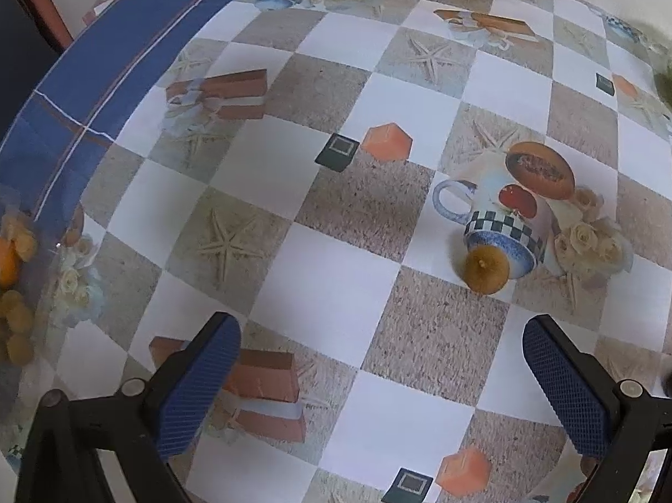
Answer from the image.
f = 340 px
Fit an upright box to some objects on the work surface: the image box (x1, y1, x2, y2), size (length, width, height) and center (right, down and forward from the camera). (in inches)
1. brown kiwi fruit: [463, 245, 509, 295], [1.0, 0.9, 0.8], [3.0, 0.5, 6.6] in

